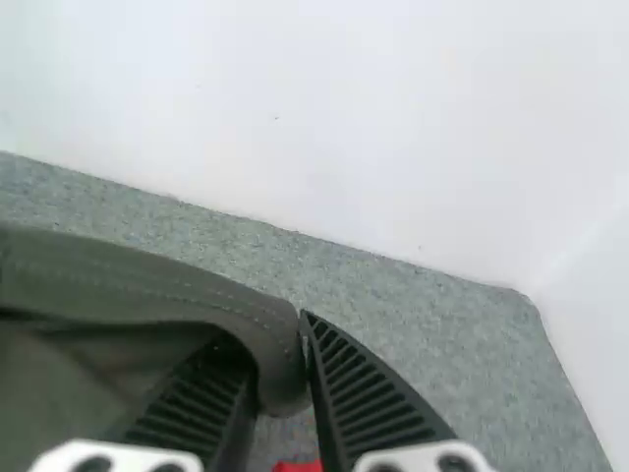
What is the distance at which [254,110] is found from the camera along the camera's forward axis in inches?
16.86

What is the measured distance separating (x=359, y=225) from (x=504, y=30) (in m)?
0.252

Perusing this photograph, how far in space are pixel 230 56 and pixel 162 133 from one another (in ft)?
0.350

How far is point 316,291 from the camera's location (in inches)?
17.79

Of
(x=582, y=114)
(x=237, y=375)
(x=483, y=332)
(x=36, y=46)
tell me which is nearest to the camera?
(x=237, y=375)

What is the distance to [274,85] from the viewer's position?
1.351 ft

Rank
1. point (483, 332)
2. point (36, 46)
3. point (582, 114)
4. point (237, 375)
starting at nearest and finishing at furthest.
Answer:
point (237, 375) → point (36, 46) → point (582, 114) → point (483, 332)

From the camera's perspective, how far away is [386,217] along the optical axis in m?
0.531

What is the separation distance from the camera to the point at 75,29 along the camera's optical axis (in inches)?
14.55

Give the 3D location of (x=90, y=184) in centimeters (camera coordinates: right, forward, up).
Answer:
(-22.8, 43.5, 5.1)

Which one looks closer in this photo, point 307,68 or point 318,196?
point 307,68

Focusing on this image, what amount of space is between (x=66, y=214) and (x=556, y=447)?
51.2cm

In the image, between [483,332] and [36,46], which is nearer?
[36,46]

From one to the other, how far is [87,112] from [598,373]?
604 millimetres

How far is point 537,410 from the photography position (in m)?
0.456

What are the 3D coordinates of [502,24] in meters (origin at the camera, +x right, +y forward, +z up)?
(0.154, 0.383, 0.183)

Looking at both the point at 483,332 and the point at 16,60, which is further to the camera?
the point at 483,332

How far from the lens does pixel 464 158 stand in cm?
47.8

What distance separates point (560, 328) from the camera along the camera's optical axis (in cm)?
55.3

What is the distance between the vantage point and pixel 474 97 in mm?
429

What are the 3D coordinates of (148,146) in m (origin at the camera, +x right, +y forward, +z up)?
(-0.177, 0.449, 0.091)

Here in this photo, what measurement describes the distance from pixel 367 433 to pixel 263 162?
0.408 meters

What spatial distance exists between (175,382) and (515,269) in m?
0.596
